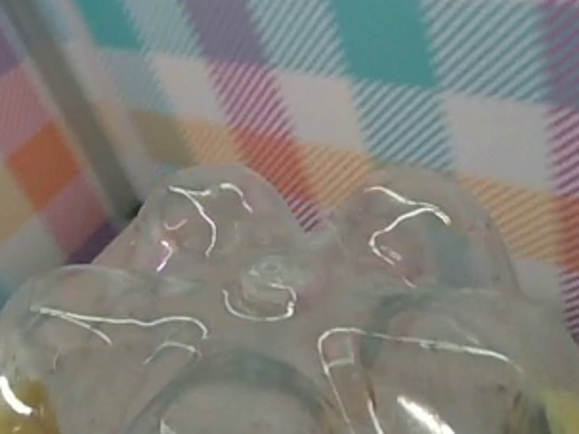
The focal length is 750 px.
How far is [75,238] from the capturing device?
1017 mm

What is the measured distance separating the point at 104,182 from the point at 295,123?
0.388 meters

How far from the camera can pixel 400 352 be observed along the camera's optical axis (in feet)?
0.269

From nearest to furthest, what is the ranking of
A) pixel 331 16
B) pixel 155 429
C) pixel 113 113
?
pixel 155 429, pixel 331 16, pixel 113 113

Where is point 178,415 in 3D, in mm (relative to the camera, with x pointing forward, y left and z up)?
(77, 11, -20)

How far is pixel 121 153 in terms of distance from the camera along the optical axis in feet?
3.266

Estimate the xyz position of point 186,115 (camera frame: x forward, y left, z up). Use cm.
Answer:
(84.0, 11.7, 11.5)

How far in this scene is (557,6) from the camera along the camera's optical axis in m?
0.491

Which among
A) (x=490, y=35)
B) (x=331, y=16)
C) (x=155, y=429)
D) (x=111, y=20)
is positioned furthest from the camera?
(x=111, y=20)

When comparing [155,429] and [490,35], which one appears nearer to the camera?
[155,429]

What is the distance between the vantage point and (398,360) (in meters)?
0.081

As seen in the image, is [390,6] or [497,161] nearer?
[390,6]

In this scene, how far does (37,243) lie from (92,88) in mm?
216

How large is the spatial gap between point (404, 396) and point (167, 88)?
30.63 inches

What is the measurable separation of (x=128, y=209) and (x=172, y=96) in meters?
0.277

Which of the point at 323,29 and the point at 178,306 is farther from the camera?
the point at 323,29

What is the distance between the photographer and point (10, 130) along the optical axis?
0.895m

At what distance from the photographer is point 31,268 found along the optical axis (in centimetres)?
97.0

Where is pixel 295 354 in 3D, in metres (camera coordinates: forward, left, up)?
(0.084, -0.001, -0.015)

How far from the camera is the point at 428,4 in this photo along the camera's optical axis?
0.549 meters

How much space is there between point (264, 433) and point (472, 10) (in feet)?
1.650

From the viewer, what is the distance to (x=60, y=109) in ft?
3.093

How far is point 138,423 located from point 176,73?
2.446 feet
